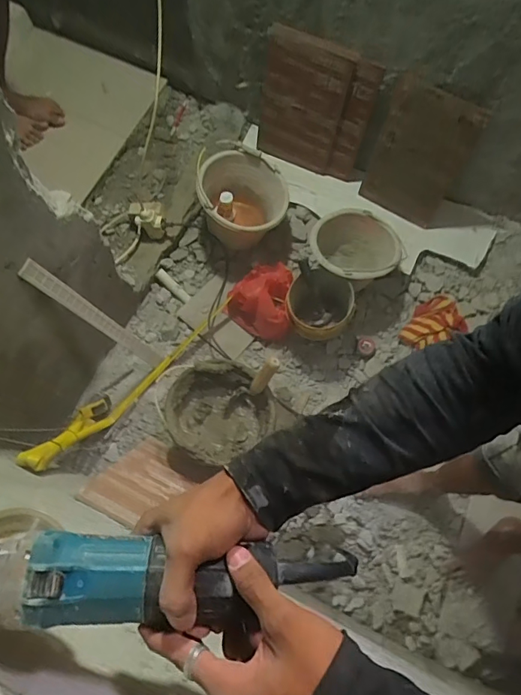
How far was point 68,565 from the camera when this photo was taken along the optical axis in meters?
0.327

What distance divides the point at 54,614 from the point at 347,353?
1140 millimetres

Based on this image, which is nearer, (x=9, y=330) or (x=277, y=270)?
(x=9, y=330)

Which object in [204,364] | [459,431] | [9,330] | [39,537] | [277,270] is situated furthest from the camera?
[277,270]

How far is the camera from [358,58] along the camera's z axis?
112.0cm

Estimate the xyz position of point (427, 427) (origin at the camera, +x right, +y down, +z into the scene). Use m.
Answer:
(0.136, 0.065, 0.369)

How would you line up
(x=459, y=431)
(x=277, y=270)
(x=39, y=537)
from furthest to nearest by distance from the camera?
(x=277, y=270) > (x=459, y=431) > (x=39, y=537)

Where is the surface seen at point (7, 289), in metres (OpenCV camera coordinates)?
(-0.467, -0.107, 0.833)

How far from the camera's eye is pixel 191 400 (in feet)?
3.920

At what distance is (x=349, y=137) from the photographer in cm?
131.2

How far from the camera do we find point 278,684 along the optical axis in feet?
0.914

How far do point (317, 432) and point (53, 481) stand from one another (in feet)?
2.612

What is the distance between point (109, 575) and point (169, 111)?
4.879 ft

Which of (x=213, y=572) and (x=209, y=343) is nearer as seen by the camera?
(x=213, y=572)

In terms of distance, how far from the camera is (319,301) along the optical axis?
1336 mm

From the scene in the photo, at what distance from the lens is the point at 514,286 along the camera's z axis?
140.5cm

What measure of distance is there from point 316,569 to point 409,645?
0.990 metres

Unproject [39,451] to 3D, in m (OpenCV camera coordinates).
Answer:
(-0.482, 0.227, 0.981)

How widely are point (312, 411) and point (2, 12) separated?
1300 mm

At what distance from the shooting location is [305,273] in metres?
1.243

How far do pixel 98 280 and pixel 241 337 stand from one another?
452 millimetres

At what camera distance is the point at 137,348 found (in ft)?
3.936

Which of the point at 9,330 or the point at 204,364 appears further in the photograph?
the point at 204,364
